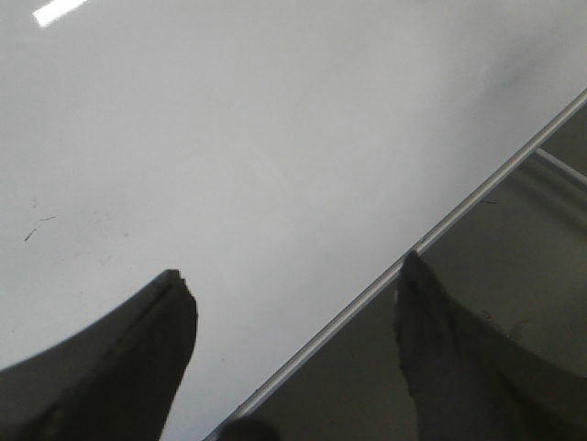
Of the pair the point at column 471, row 274 and the silver edge rail @ column 367, row 298, the one farther out is the point at column 471, row 274.
The straight-line distance between the point at column 260, row 251 and the silver edge rail @ column 367, row 298 is 149 millimeters.
The point at column 404, row 336 lies at roughly 110 millimeters from the camera.
Behind the point at column 260, row 251, at a greater camera distance, sits the point at column 478, row 274, by 777 millimeters.
The camera sees the point at column 463, row 329 at a depth of 85 millimeters.
